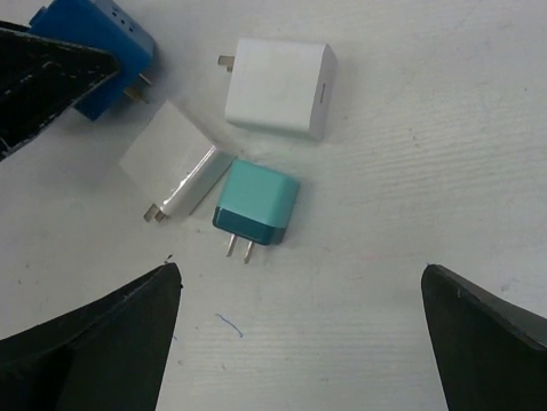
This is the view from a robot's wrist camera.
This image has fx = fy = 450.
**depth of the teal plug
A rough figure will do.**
about 269 mm

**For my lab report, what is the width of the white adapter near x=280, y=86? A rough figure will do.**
about 60 mm

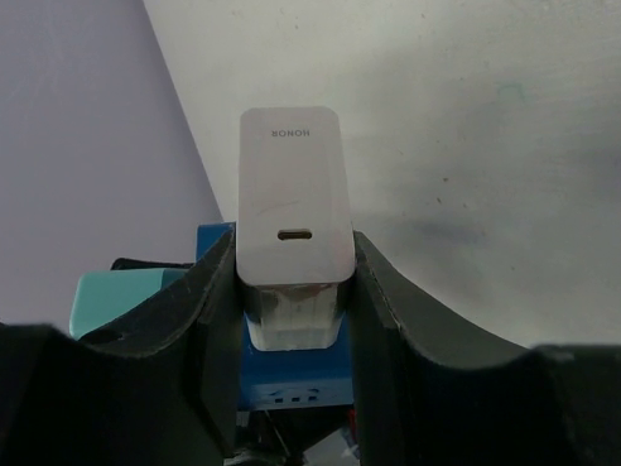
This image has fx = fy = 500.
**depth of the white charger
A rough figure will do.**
about 120 mm

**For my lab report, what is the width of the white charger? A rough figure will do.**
about 29 mm

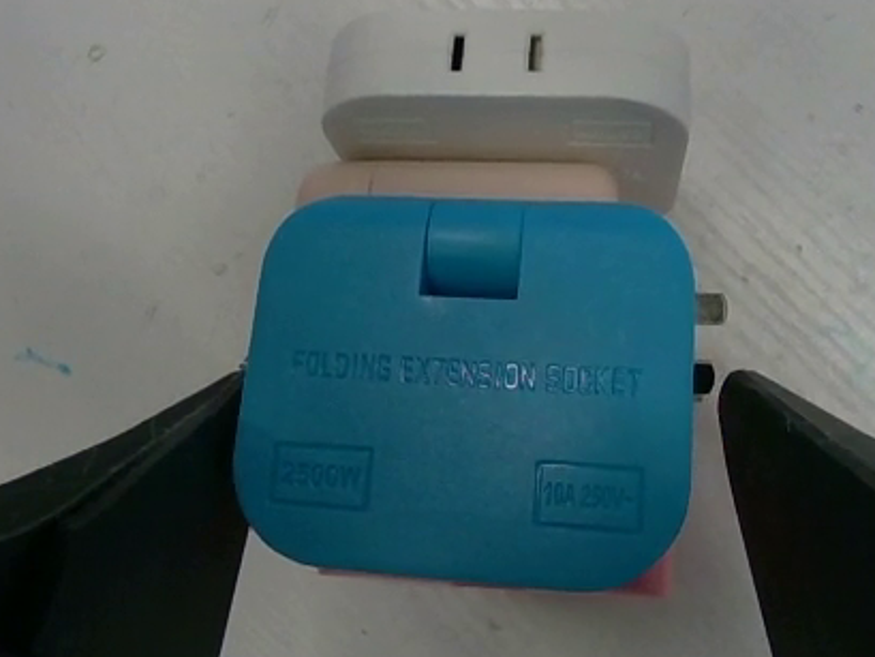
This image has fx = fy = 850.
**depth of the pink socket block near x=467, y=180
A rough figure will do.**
about 140 mm

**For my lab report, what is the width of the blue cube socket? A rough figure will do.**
about 62 mm

